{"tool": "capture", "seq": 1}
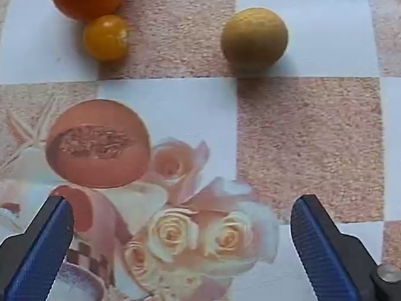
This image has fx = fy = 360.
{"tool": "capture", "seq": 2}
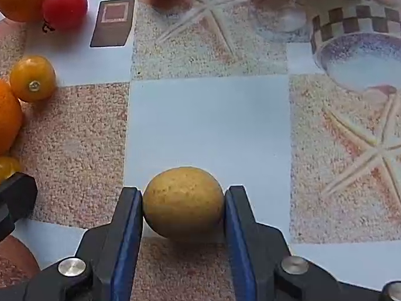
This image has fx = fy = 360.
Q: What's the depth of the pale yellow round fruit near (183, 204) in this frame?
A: 0.109 m
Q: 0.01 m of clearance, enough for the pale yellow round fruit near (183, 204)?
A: No
